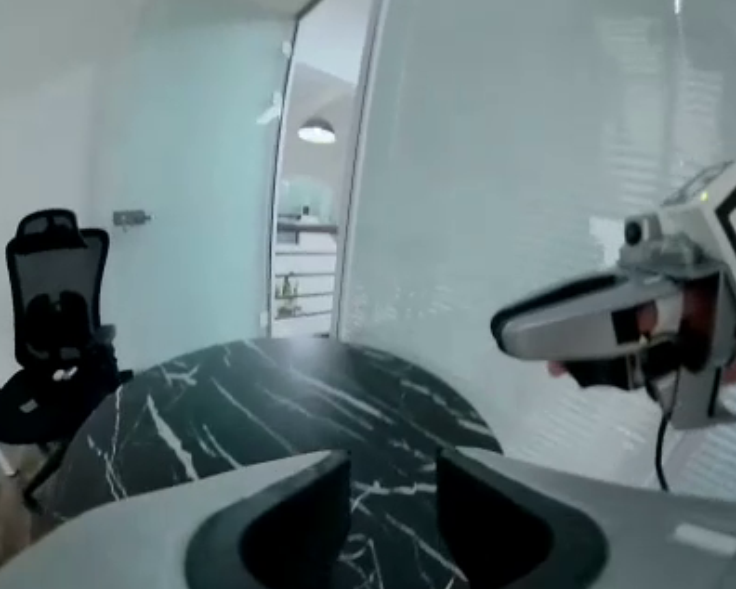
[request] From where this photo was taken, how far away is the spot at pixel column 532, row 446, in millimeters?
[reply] 570 millimeters.
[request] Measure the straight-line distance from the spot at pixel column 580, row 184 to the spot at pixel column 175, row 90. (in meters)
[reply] 1.937 meters.
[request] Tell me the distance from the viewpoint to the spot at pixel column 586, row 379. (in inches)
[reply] 5.8 inches.
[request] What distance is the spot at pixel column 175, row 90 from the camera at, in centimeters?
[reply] 124.5 centimeters.
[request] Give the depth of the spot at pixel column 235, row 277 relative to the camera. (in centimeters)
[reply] 176.8 centimeters.
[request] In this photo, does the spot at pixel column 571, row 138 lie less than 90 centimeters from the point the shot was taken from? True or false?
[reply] True.
